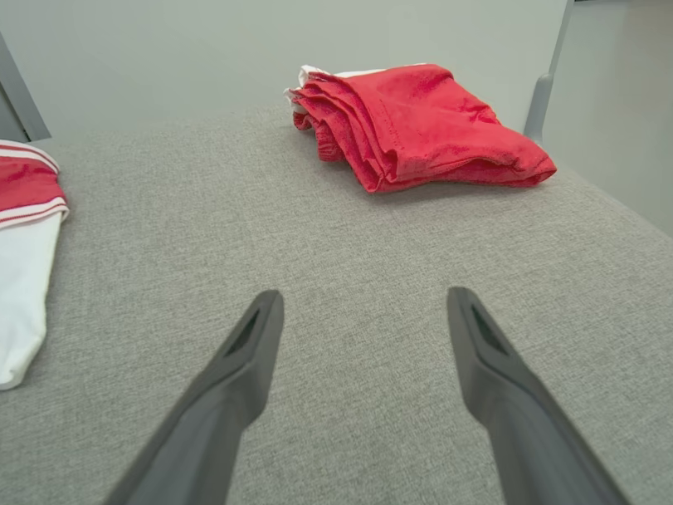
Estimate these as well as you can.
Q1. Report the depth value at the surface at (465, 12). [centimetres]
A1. 76.0 centimetres

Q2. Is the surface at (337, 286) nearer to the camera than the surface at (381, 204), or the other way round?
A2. The surface at (337, 286)

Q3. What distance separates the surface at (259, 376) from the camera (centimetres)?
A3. 8.4 centimetres

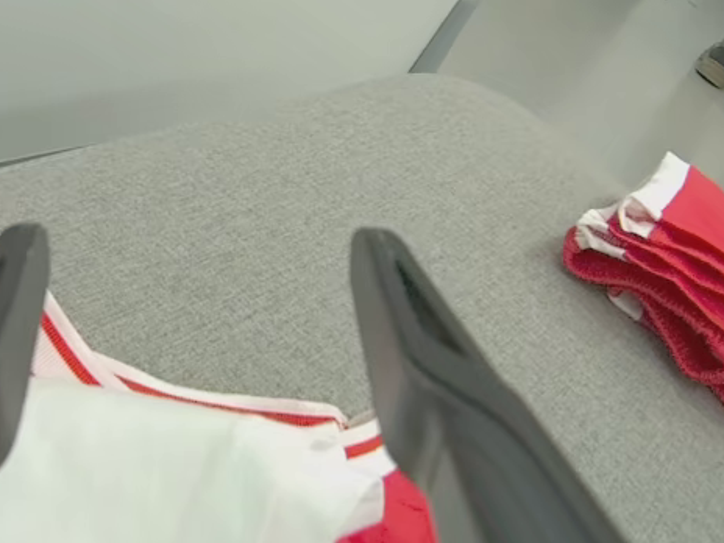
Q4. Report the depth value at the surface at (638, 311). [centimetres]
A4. 45.8 centimetres

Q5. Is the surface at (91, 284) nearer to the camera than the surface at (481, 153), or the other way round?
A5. The surface at (91, 284)

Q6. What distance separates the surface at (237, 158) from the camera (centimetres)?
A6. 37.8 centimetres

